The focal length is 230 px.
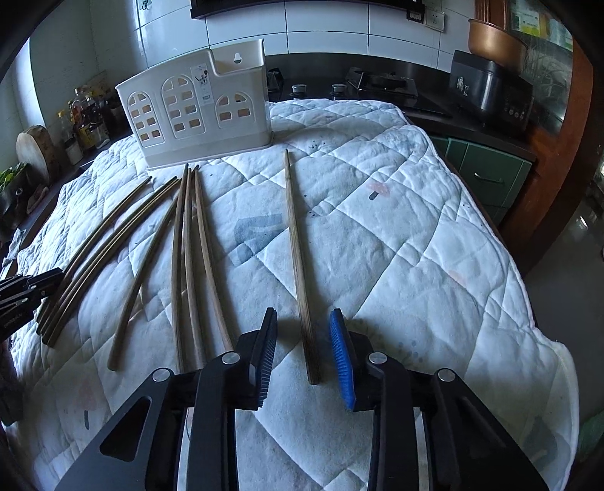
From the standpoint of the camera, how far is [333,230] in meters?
0.172

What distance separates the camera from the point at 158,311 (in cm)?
13.6

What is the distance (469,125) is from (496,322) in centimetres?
62.2

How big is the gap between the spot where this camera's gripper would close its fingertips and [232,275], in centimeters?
5.8

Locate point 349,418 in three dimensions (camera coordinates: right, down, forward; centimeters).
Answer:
(2.4, 8.1, 9.5)

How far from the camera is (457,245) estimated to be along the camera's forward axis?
0.511 feet

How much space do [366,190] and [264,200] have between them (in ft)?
0.304

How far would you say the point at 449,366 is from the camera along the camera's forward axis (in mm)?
104

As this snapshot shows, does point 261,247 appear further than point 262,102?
No

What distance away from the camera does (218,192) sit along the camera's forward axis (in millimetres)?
213

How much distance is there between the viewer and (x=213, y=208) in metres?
0.199

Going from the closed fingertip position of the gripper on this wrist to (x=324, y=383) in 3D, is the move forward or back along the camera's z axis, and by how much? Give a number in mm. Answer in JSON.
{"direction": "back", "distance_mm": 22}

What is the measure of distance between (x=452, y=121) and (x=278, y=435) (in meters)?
0.706

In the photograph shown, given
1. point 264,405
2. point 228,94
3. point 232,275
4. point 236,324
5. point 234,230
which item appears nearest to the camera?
point 264,405

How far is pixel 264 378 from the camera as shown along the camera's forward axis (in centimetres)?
7.4

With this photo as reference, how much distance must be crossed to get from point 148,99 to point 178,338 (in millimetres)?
271

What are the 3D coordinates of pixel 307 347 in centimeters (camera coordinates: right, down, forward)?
(0.4, 4.8, 11.8)

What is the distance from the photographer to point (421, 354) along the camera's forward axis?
0.364 ft

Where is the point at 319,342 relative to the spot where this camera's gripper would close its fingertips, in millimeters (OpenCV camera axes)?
(9, 10, -7)

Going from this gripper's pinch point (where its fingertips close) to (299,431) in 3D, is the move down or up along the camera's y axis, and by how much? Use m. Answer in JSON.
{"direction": "down", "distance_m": 0.050}

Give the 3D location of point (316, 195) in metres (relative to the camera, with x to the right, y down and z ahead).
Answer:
(0.014, -0.054, 0.199)

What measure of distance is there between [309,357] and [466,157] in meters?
0.669

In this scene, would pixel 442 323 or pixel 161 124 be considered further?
pixel 161 124

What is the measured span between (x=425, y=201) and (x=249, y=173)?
17.8cm

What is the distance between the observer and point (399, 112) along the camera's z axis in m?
0.359

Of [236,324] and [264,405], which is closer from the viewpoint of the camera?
[264,405]

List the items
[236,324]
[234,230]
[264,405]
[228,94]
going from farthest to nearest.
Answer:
[228,94] → [234,230] → [236,324] → [264,405]
